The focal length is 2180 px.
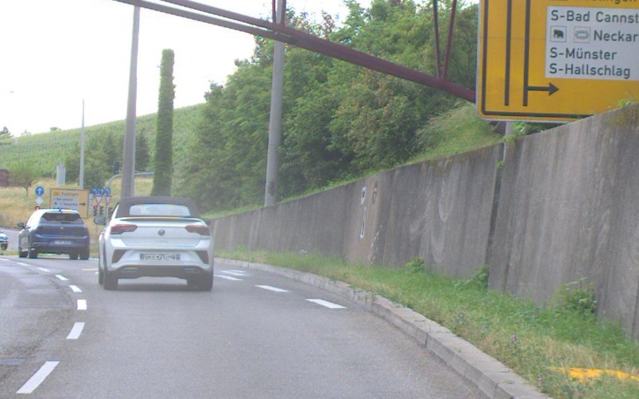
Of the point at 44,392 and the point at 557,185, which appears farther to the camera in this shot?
the point at 557,185

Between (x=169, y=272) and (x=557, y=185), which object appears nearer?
(x=557, y=185)

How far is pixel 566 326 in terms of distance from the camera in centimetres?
2070

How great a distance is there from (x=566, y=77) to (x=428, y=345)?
6.19 metres

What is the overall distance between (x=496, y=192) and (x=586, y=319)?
10.4 metres

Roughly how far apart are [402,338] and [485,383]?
5.21 m

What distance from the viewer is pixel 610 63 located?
27353 millimetres

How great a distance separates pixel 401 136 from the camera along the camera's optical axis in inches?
2079

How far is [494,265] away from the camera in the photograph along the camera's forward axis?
30.4m

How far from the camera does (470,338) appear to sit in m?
21.6

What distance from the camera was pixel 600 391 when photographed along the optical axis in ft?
47.9

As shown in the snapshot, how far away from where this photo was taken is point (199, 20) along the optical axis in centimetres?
4494

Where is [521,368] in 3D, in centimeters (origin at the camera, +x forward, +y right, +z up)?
(1801, 166, -139)

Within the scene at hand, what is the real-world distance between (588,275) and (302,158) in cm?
4266

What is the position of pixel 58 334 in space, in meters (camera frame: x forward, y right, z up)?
(23.20, -2.79, -1.43)

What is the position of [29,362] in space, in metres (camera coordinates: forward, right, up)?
(19.25, -2.57, -1.43)

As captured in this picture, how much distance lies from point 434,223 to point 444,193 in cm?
95

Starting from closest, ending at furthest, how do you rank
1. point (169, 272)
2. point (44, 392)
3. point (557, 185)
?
point (44, 392) → point (557, 185) → point (169, 272)

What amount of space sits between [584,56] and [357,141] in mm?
30925

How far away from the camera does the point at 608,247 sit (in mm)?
21766

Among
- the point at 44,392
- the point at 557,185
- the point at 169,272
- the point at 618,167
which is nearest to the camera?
the point at 44,392

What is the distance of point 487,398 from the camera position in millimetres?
16684
